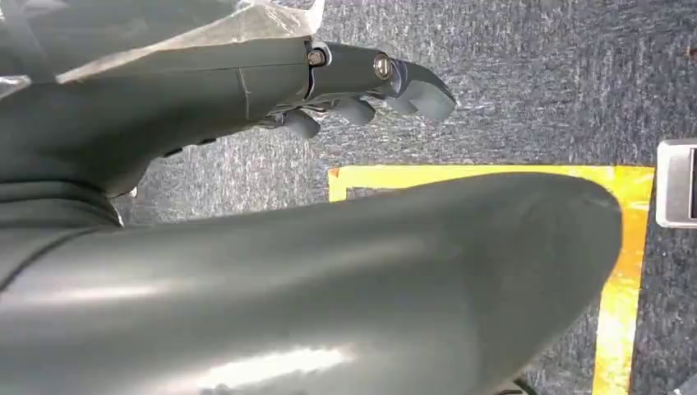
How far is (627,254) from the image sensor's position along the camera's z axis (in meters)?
0.497

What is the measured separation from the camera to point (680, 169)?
1.503ft

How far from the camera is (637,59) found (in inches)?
18.73

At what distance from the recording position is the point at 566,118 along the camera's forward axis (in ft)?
1.720

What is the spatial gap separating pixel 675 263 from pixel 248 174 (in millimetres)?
826

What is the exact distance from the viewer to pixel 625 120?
0.488 m

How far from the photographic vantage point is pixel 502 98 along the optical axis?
56.7 cm

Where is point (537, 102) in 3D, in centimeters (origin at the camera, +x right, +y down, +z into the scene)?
(27.7, -15.6, 54.3)

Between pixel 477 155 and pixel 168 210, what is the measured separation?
3.018ft

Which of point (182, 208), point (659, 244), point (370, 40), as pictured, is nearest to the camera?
point (659, 244)

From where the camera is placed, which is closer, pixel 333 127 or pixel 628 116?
pixel 628 116

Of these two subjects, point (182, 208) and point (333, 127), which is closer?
point (333, 127)

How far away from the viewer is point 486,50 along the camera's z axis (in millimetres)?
571

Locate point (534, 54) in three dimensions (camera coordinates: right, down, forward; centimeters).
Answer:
(27.1, -22.8, 53.7)

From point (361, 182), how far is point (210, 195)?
0.479m

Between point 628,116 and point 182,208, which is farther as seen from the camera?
point 182,208

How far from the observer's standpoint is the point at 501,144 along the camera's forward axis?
1.887 feet

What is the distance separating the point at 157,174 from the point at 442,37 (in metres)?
0.925

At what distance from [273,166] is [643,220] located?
700mm

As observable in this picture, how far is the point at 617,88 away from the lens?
0.490m

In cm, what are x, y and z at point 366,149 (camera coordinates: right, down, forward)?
(1.8, -10.9, 70.6)

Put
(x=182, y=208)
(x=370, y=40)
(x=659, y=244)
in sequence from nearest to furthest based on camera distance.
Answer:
(x=659, y=244) < (x=370, y=40) < (x=182, y=208)

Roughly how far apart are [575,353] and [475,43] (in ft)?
1.698
